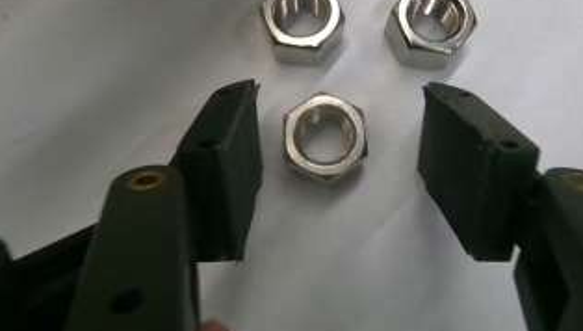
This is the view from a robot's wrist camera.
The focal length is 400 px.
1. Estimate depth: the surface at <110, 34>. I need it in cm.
11.8 cm.
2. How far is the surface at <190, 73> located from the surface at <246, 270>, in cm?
5.7 cm.
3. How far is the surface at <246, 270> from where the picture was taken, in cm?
10.7 cm.
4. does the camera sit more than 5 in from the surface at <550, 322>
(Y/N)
N.
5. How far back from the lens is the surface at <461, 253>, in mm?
104 mm.
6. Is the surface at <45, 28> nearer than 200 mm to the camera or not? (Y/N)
Y.
